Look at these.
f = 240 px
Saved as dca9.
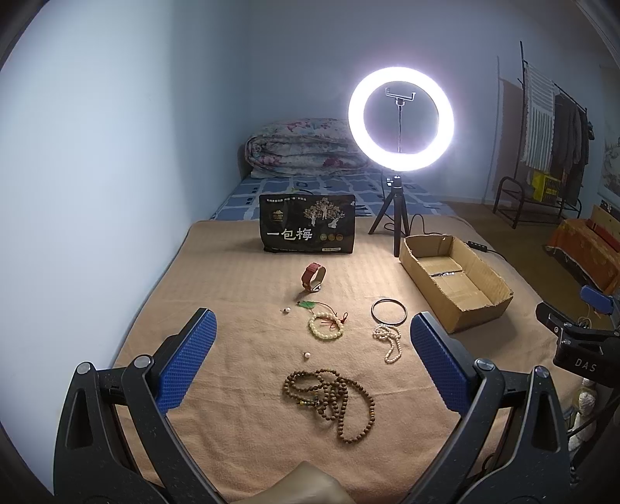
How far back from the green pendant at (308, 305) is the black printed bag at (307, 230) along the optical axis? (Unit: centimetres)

about 14.4 cm

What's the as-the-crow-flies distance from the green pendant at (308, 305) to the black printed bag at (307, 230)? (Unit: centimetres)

about 21.0 cm

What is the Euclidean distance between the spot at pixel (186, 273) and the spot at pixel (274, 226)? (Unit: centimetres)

about 25.0 cm

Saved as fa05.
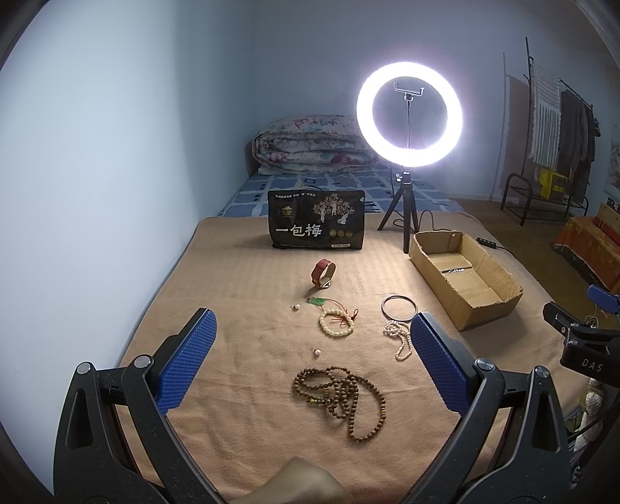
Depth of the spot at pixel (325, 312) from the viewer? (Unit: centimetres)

about 41.6 cm

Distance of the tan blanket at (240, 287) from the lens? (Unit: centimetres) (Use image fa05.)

about 48.2 cm

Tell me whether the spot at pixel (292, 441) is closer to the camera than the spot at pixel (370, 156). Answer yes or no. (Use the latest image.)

yes

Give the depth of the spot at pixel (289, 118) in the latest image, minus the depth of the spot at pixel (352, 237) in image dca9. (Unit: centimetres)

61.2 cm

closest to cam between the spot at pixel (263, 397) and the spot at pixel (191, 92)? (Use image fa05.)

the spot at pixel (263, 397)

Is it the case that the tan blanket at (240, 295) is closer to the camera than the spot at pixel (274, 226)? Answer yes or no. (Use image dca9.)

yes

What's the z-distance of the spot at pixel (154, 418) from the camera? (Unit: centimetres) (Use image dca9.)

about 4.1 cm

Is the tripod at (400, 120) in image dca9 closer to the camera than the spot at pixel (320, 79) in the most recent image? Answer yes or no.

yes

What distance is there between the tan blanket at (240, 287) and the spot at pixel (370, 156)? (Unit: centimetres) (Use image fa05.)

about 111.5 cm

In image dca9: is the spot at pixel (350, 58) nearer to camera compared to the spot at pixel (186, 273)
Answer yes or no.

no

